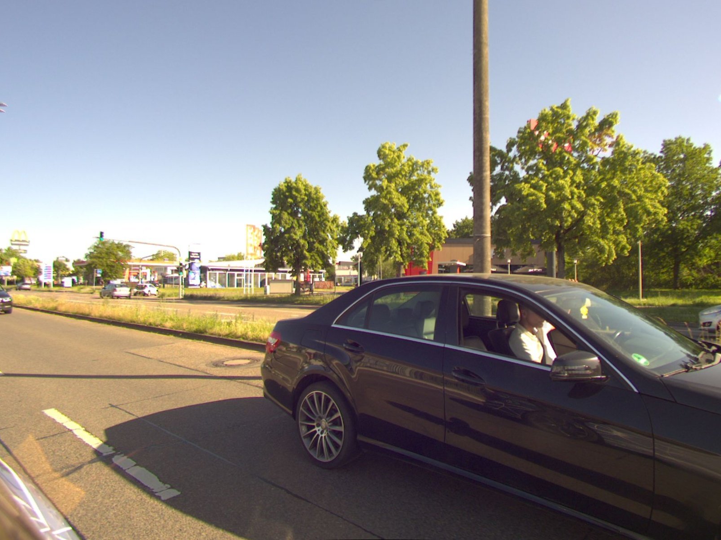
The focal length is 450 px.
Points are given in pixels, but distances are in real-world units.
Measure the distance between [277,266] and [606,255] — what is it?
27895 millimetres

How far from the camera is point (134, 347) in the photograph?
1038cm

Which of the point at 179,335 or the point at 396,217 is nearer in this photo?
the point at 179,335

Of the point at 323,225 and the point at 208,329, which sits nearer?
the point at 208,329

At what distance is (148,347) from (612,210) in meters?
21.8

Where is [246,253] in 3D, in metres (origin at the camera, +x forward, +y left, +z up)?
(59.71, 14.85, 2.08)

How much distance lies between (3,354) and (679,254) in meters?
50.2

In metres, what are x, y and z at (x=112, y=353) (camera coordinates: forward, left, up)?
(9.39, 5.02, -1.64)

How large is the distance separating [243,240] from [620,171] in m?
46.5

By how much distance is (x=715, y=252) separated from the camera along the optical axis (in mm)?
44695

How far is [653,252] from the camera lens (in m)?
44.8

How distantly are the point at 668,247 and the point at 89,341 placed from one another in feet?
194

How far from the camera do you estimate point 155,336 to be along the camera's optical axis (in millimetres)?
12090

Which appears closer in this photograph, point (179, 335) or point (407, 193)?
point (179, 335)

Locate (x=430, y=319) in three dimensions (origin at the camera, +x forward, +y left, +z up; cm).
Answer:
(420, -66, -45)

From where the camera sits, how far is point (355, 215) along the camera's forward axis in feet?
107

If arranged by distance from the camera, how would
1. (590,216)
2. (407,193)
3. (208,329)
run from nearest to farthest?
(208,329)
(590,216)
(407,193)

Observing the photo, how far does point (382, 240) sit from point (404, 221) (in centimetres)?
224

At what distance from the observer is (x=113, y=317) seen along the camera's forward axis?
50.4 ft

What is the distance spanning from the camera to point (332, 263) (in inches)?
1680

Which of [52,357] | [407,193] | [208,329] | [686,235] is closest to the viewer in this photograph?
[52,357]

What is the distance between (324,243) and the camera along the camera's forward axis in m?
40.6

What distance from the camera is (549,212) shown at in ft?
69.7
